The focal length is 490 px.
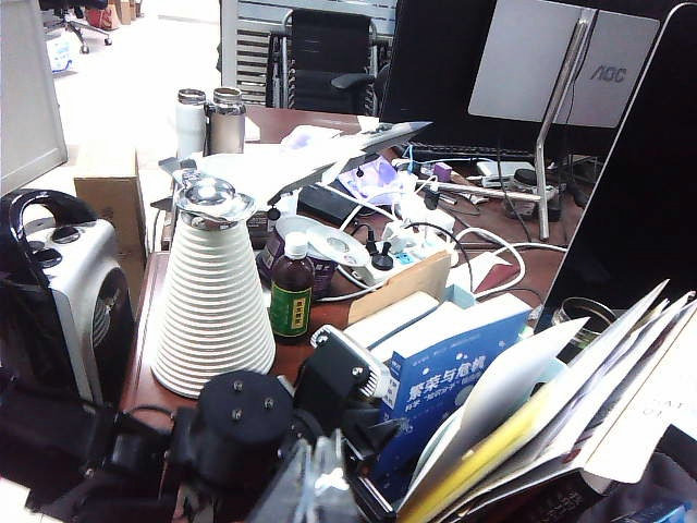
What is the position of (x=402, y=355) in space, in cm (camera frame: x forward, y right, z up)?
(42.9, 4.1, -8.3)

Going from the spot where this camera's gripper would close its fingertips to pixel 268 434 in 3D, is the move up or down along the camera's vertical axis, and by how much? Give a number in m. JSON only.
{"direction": "down", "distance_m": 0.071}

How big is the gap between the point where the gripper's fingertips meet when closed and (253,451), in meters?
0.226

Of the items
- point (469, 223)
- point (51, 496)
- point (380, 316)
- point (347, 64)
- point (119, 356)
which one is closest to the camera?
point (51, 496)

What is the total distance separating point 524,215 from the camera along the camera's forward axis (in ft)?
3.701

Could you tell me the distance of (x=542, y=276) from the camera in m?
0.965

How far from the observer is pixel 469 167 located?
1.282 m

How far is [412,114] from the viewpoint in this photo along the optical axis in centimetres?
104.8

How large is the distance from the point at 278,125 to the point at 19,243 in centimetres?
94.7

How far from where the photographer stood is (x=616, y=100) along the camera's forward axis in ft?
3.519

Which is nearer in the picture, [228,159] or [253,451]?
[253,451]

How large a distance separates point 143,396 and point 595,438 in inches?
22.01

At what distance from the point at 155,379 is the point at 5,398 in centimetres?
38.8

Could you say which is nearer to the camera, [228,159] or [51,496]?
[51,496]

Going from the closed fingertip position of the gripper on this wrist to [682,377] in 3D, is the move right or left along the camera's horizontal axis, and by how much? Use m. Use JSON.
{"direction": "right", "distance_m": 0.221}

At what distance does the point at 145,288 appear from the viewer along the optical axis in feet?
2.656

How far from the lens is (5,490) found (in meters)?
0.290

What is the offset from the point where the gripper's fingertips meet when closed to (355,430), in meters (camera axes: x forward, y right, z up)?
(0.299, 0.010, -0.099)

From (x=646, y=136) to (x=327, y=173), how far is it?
40.9 centimetres

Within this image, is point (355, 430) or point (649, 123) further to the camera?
point (649, 123)

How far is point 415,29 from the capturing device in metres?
0.953

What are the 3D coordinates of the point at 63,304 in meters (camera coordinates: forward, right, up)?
(0.554, -0.324, -0.050)

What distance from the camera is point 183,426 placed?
322 millimetres

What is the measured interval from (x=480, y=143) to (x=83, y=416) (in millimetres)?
964

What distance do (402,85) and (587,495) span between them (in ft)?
2.771

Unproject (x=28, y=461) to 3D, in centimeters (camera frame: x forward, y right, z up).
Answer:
(29.0, -19.1, -11.8)

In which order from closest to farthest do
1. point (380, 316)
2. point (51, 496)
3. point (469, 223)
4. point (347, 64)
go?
point (51, 496) → point (380, 316) → point (469, 223) → point (347, 64)
